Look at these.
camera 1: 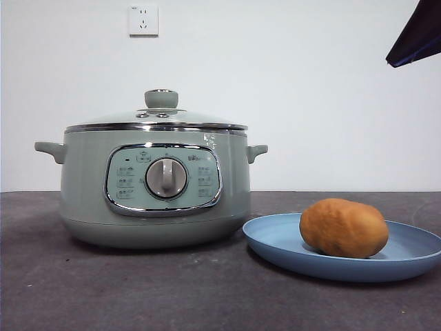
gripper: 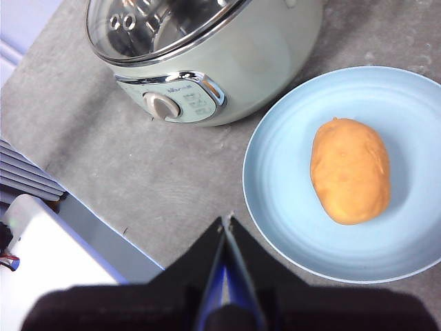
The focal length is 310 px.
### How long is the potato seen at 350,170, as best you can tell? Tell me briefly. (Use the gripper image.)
8.8cm or so.

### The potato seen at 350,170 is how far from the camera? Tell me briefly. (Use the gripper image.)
I'd estimate 23.7cm.

